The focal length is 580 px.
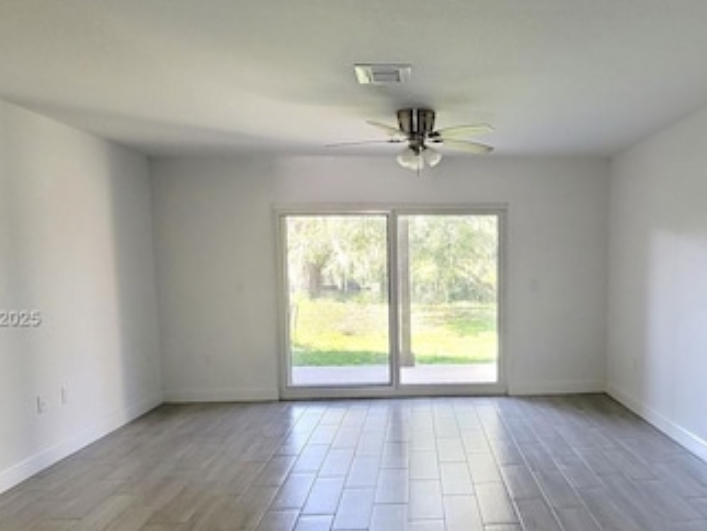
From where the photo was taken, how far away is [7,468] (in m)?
4.02

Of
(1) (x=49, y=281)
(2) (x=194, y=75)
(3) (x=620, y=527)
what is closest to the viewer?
(3) (x=620, y=527)

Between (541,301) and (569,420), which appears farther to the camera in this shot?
(541,301)

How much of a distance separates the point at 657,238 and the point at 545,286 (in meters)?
1.45

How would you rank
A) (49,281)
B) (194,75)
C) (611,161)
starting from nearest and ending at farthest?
(194,75) < (49,281) < (611,161)

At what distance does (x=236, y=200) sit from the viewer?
20.1 ft

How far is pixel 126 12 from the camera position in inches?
105

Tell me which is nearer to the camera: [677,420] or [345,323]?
[677,420]

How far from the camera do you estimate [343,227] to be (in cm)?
607

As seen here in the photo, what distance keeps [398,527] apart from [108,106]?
10.6 ft

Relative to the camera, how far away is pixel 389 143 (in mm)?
5108

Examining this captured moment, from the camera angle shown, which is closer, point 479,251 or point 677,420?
point 677,420

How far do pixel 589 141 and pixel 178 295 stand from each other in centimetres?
421

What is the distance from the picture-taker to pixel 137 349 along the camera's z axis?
5797 millimetres

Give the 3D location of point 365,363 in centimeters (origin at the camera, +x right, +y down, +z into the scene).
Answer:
(18, 105, 611)

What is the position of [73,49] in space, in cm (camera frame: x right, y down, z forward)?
(-126, -99, 316)

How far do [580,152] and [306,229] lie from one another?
2.82m

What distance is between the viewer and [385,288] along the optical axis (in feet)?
19.7

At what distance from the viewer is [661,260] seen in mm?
4369

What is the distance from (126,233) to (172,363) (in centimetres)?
138

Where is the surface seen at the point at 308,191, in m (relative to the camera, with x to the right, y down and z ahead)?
(-0.37, -0.69, 6.02)

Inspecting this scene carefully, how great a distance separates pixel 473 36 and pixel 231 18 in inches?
40.8

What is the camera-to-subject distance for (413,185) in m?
5.89
